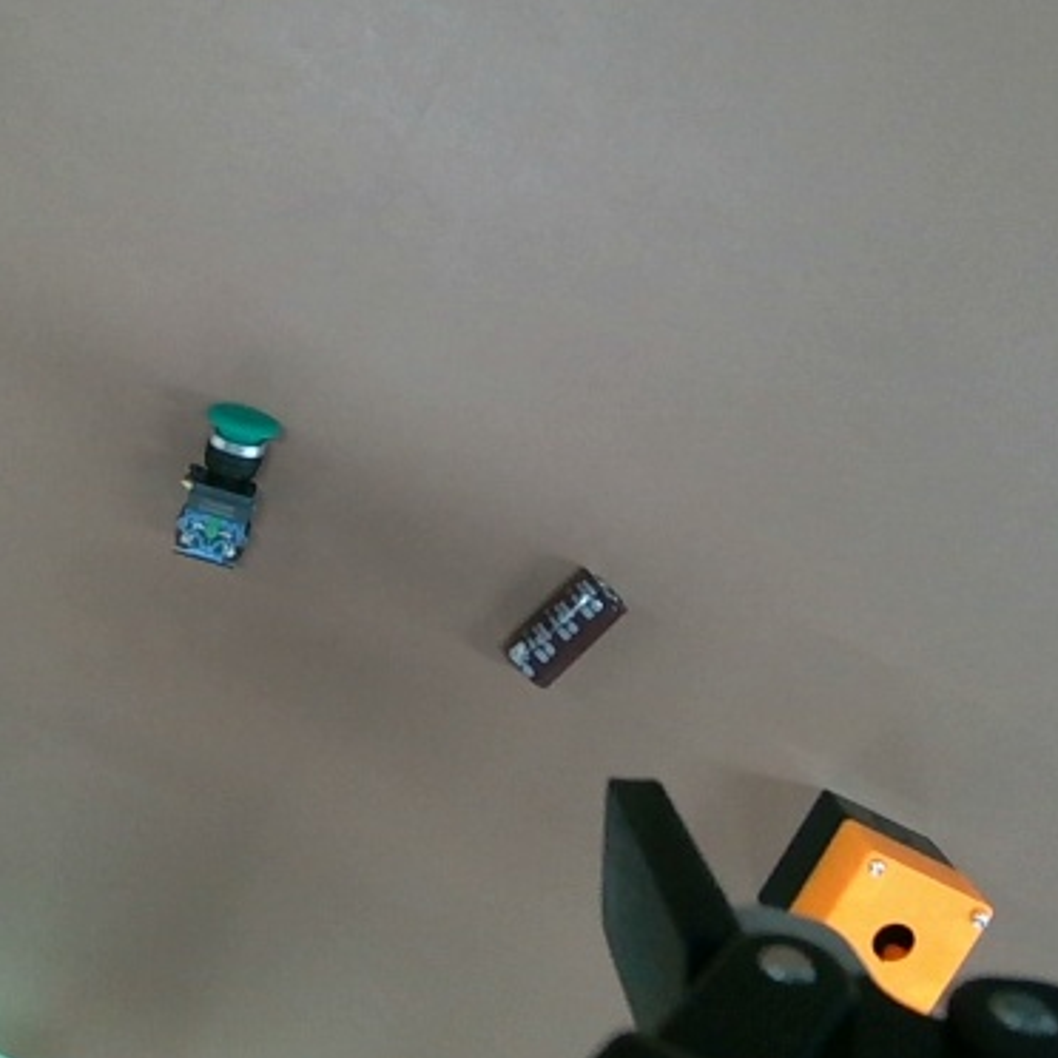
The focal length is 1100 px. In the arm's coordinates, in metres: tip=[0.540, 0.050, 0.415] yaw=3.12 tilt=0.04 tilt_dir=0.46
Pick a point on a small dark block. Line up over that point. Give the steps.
Small dark block: pixel (564, 629)
Spot straight below the gripper: (365, 411)
Gap right in the picture ≈ 0.101 m
Gap up in the picture ≈ -0.112 m
Picture right, in the arm's axes = (cos(yaw), sin(yaw)) = (cos(3.12), sin(3.12)) = (-1.000, 0.022)
Picture up, in the arm's axes = (-sin(yaw), cos(yaw)) = (-0.022, -1.000)
Move = gap right × picture right + gap up × picture up = 0.101 × (-1.000, 0.022) + (-0.112) × (-0.022, -1.000) = (-0.099, 0.114) m
Target = tip + move = (0.540, 0.050) + (-0.099, 0.114) = (0.441, 0.164) m
Length of the move = √((-0.099)² + 0.114²) = 0.151 m
Lined up before the move (within 0.02 m)? 0.151 ≥ 0.02, so no
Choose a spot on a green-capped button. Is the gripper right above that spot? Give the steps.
Green-capped button: pixel (226, 482)
Spot straight below the gripper: (365, 411)
Gap right in the picture ≈ -0.071 m
Gap up in the picture ≈ -0.033 m
Picture right, in the arm's axes = (cos(yaw), sin(yaw)) = (cos(3.12), sin(3.12)) = (-1.000, 0.022)
Picture up, in the arm's axes = (-sin(yaw), cos(yaw)) = (-0.022, -1.000)
Move = gap right × picture right + gap up × picture up = -0.071 × (-1.000, 0.022) + (-0.033) × (-0.022, -1.000) = (0.072, 0.031) m
Target = tip + move = (0.540, 0.050) + (0.072, 0.031) = (0.612, 0.081) m
Length of the move = √(0.072² + 0.031²) = 0.078 m
Lined up (within 0.02 m)? 0.078 ≥ 0.02, so no
